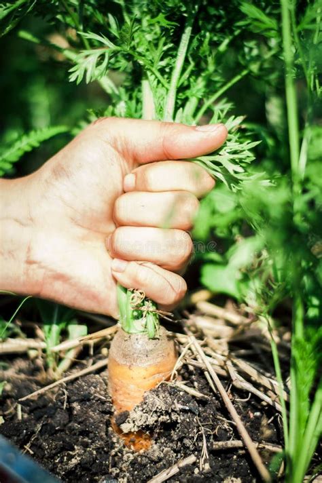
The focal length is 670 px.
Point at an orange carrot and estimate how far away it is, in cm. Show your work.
Pixel: (138, 359)
Edge pixels: (132, 448), (142, 292)
Span in pixels = √((142 - 132)² + (448 - 292)²) = 156 px
Physical span ≈ 8.9 cm
Depth = focal length · physical span / span in pixels = 670 · 8.9 / 156 = 38.2 cm
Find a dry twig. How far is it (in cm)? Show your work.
Pixel: (67, 379)
Edge pixels: (19, 400), (106, 361)
Span in pixels = √((106 - 19)² + (400 - 361)²) = 95 px
Physical span ≈ 5.7 cm
Depth = focal length · physical span / span in pixels = 670 · 5.7 / 95 = 40.2 cm
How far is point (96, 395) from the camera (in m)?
0.384
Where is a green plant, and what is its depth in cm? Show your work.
Pixel: (55, 332)
Edge pixels: (56, 303), (60, 374)
Span in pixels = √((60 - 56)² + (374 - 303)²) = 71 px
Physical span ≈ 4.4 cm
Depth = focal length · physical span / span in pixels = 670 · 4.4 / 71 = 41.5 cm
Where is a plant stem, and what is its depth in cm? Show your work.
Pixel: (280, 385)
Edge pixels: (267, 319), (286, 450)
Span in pixels = √((286 - 267)² + (450 - 319)²) = 132 px
Physical span ≈ 6.8 cm
Depth = focal length · physical span / span in pixels = 670 · 6.8 / 132 = 34.5 cm
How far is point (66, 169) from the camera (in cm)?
39.1
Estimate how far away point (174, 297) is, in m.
0.384
